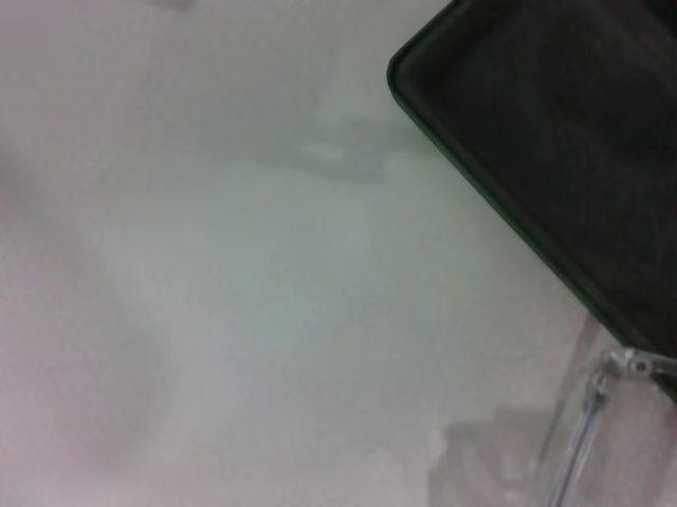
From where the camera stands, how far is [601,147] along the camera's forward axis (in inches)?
7.48

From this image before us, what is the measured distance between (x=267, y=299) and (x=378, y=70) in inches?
3.40

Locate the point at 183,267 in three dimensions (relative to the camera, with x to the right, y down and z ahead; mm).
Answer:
(-57, 4, 226)

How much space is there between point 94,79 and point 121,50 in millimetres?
15

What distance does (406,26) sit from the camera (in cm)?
21.5

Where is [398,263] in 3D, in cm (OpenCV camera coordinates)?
(1.7, 0.3, 21.1)

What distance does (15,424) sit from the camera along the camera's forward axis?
0.236 m

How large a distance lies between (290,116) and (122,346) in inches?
3.97

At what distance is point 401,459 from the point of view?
0.681 ft

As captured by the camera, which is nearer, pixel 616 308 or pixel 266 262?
pixel 616 308

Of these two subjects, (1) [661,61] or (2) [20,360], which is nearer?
(1) [661,61]

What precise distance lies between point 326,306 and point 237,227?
42 millimetres

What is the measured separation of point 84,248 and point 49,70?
0.070 m

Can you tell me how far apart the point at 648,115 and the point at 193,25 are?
0.510ft

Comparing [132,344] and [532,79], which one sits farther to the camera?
[132,344]

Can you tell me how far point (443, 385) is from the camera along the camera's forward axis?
0.677ft

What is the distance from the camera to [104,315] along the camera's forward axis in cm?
23.1

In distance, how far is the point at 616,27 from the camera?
189 millimetres

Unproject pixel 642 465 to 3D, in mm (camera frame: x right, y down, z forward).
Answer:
(90, 63, 195)

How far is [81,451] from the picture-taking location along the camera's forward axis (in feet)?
0.756

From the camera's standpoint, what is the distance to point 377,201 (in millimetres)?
214
